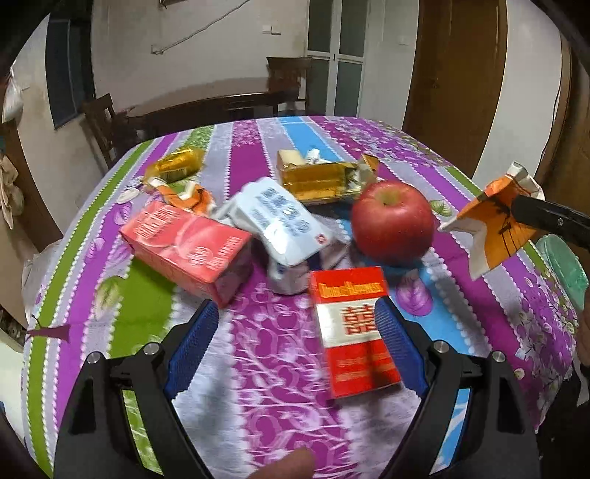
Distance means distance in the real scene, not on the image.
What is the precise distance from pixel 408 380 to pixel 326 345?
61mm

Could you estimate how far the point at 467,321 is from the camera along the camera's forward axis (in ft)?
0.491

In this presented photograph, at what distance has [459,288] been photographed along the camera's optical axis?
0.571 ft

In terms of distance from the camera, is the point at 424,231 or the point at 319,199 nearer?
the point at 424,231

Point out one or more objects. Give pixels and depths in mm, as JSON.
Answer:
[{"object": "red apple", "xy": [392, 220], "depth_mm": 157}, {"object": "gold wrapper", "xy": [177, 167], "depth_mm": 287}, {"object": "crumpled gold box", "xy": [325, 180], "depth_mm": 241}, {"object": "pink carton", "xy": [187, 251], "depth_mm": 155}, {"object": "striped tablecloth", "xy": [264, 368], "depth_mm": 133}]

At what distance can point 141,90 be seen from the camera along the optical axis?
4.379ft

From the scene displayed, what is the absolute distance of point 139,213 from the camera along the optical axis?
0.185 meters

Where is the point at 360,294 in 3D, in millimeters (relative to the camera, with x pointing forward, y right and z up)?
(144, 42, -34)

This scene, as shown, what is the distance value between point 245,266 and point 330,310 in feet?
0.248

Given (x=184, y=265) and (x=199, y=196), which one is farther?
(x=199, y=196)

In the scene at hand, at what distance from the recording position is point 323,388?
124 millimetres

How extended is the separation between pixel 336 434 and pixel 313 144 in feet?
1.387

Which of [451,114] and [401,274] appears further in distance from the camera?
[451,114]

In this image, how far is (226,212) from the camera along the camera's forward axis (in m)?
0.196

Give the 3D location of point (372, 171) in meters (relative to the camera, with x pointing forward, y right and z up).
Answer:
(0.216, 0.078, 0.075)

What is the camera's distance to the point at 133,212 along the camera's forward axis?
24.4cm

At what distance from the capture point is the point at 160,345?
0.223ft

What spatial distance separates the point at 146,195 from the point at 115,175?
0.607ft
